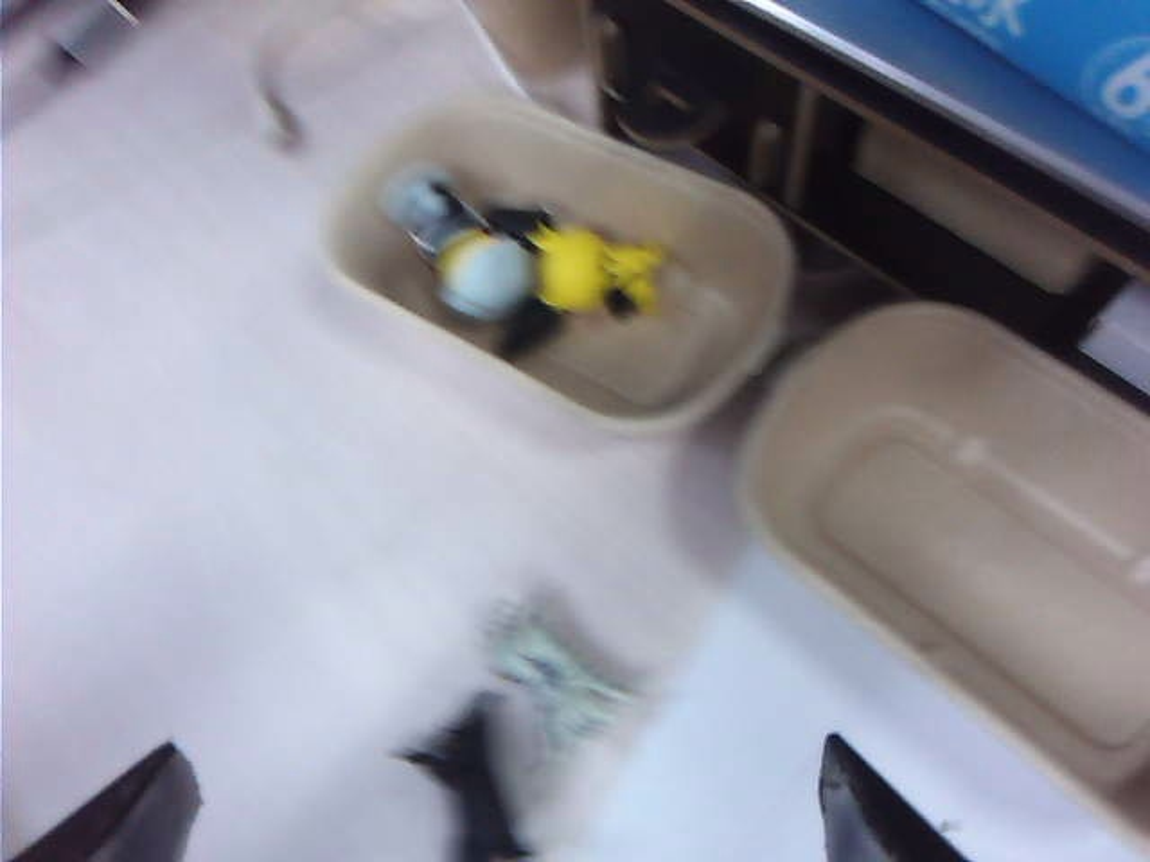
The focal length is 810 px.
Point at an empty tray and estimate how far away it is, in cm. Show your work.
Position in the image: (969, 539)
Edge pixels: (907, 649), (1098, 396)
Apparent span = √((1098 − 907)² + (649 − 396)²) = 317 px
True span ≈ 10.5 cm
Distance from the camera = focal length × true span ÷ apparent span = 810 × 10.5 ÷ 317 = 26.8 cm
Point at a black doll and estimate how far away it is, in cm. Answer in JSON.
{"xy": [471, 776], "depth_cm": 27.8}
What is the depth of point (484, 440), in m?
0.336
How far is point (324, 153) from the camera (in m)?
0.414
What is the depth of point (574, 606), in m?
0.303
